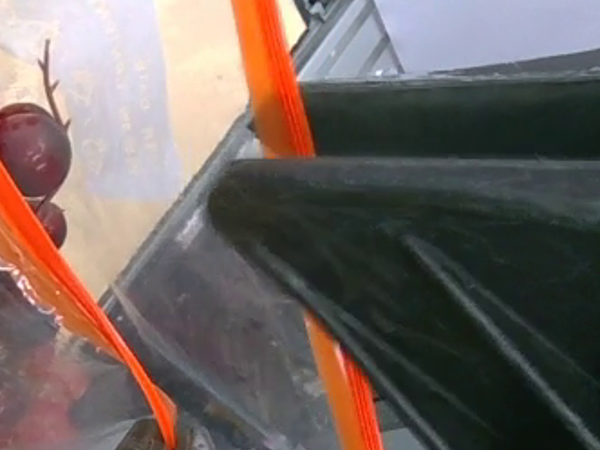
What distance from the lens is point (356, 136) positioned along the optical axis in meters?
0.159

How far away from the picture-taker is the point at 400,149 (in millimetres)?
158

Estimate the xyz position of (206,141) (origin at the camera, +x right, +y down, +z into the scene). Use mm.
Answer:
(-58, -50, 479)

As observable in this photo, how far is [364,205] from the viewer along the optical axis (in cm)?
13.1

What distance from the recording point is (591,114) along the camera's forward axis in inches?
5.85

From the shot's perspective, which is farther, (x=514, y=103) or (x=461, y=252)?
(x=514, y=103)

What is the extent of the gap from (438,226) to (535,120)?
0.116ft

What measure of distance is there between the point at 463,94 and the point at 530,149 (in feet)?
0.053

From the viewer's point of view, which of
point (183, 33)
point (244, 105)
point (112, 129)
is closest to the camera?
point (112, 129)

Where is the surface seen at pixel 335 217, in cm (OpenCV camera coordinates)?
(0.5, -0.1, 13.4)

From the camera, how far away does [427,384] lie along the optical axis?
0.471ft

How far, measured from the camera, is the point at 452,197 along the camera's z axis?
0.126 metres

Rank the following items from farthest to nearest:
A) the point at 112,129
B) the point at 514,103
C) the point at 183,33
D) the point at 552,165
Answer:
the point at 183,33 > the point at 112,129 > the point at 514,103 > the point at 552,165

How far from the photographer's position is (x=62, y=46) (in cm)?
39.8

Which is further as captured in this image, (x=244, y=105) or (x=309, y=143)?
(x=244, y=105)

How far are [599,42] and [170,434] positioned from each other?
51.0 centimetres

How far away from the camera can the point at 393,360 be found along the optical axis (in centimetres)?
14.3

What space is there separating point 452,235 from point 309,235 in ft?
0.079

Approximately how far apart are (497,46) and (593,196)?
50.7 cm

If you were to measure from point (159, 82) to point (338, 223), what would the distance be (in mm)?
339

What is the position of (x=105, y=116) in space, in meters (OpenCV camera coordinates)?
(-0.105, -0.058, 0.416)

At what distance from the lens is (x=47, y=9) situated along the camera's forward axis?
1.284ft
